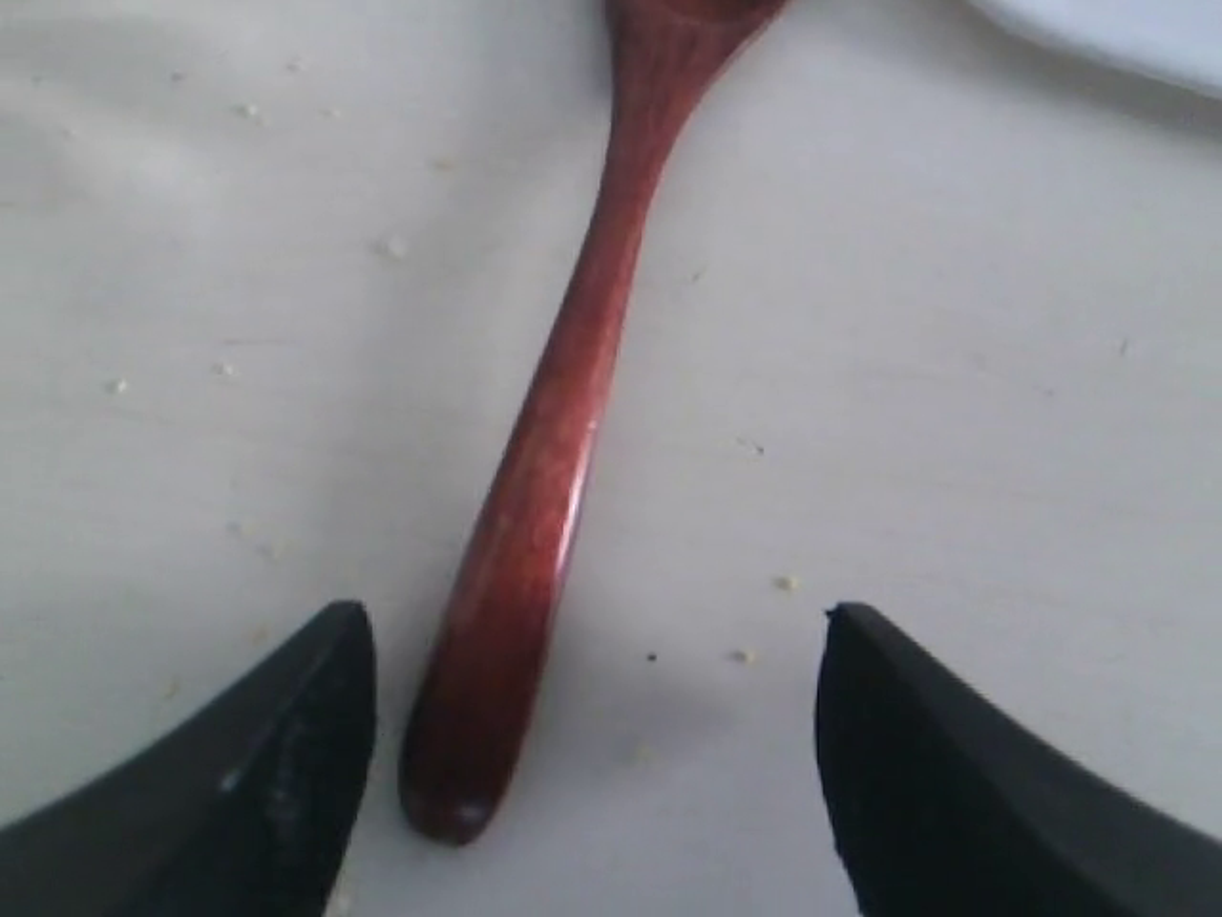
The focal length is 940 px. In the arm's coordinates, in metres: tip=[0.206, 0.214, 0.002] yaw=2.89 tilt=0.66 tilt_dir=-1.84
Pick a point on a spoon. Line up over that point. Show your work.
Spoon: pixel (673, 46)
Where the gripper would land: (599, 672)
Gap right in the picture ~ 0.011 m
Gap up in the picture ~ 0.105 m
Picture right, in the arm's axes = (cos(yaw), sin(yaw)) = (cos(2.89), sin(2.89)) = (-0.969, 0.249)
Picture up, in the arm's axes = (-sin(yaw), cos(yaw)) = (-0.249, -0.969)
Move = gap right * picture right + gap up * picture up = 0.011 * (-0.969, 0.249) + 0.105 * (-0.249, -0.969) = (-0.037, -0.099) m
Goal = tip + move = (0.206, 0.214) + (-0.037, -0.099) = (0.169, 0.115) m
Distance to move = sqrt((-0.037)**2 + (-0.099)**2) = 0.106 m
Lined up before moving (within 0.02 m)? 0.106 >= 0.02, so no
